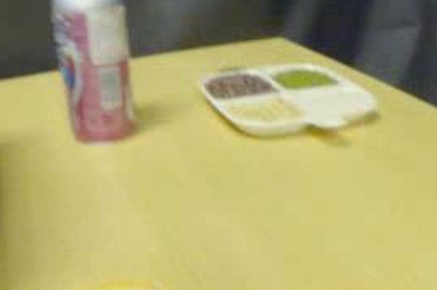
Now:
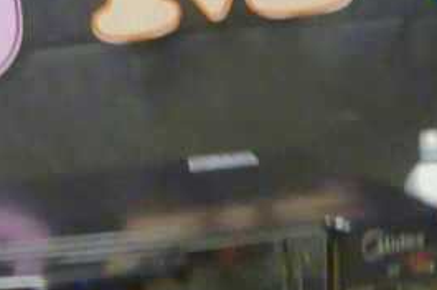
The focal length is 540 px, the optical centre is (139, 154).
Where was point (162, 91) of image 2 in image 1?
out of view
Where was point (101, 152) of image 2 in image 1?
out of view
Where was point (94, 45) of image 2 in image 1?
out of view
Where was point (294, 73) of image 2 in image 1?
out of view
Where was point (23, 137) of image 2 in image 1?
out of view
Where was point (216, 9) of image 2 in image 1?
out of view
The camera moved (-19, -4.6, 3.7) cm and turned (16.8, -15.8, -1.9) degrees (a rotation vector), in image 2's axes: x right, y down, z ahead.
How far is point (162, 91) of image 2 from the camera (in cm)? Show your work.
Same point in image 1: out of view, so can't triangulate
Estimated depth ≈ 70.9 cm
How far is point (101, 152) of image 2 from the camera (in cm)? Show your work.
Same point in image 1: out of view, so can't triangulate
Estimated depth ≈ 73.0 cm
